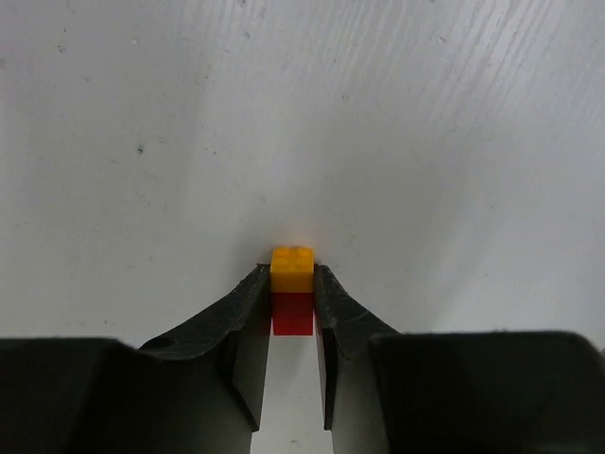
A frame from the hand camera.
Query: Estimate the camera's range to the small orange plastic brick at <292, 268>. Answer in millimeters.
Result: ~135 mm
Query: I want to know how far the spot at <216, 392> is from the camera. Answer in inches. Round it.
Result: ~3 in
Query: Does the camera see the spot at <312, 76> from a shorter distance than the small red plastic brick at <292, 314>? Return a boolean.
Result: true
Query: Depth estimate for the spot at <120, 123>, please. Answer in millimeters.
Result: ~127 mm
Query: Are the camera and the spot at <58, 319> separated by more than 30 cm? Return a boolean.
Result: false
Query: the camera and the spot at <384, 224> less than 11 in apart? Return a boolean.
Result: true
